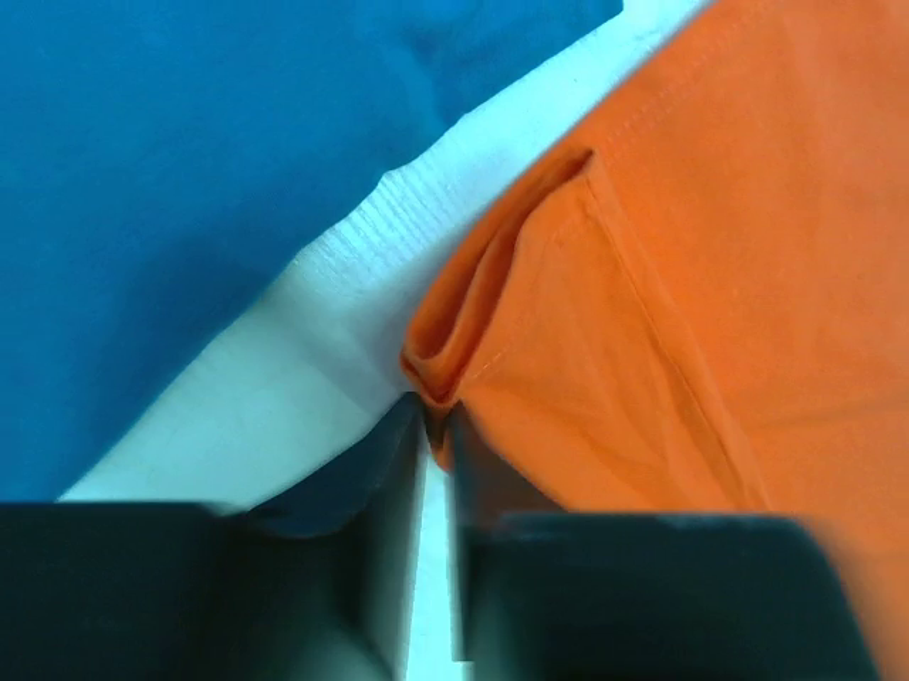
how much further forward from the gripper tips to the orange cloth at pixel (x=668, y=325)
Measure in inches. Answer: 2.3
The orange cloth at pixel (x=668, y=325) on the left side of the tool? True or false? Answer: false
